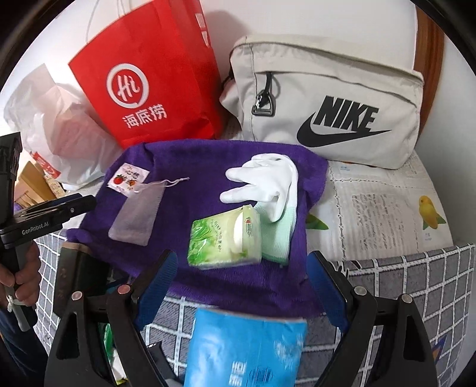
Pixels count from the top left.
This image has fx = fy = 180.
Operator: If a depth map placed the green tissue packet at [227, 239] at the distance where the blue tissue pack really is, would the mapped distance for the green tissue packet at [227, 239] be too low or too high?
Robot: Too low.
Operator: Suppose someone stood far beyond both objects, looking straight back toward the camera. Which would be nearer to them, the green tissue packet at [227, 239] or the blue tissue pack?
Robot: The green tissue packet.
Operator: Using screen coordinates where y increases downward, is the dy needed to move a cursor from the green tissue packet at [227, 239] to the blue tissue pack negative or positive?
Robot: Positive.
